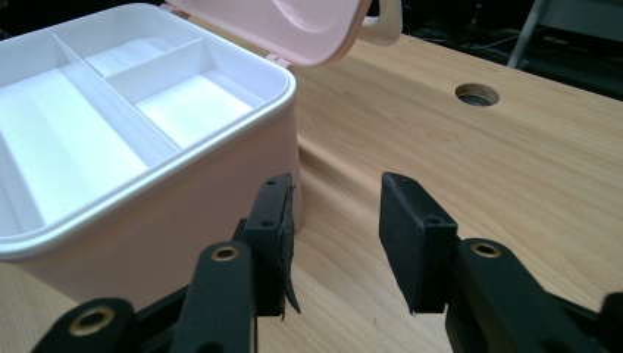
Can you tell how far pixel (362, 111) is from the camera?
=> 0.374 m
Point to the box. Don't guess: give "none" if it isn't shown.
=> (182, 221)
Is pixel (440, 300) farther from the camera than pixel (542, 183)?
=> no
